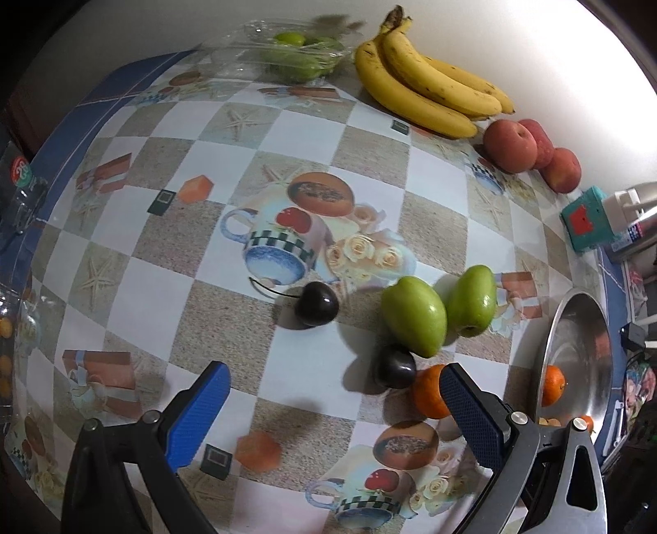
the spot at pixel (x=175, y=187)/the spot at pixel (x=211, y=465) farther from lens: the spot at pixel (x=175, y=187)
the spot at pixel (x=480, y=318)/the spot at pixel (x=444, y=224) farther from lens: the spot at pixel (x=444, y=224)
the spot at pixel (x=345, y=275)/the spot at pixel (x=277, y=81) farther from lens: the spot at pixel (x=277, y=81)
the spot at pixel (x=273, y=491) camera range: 126 mm
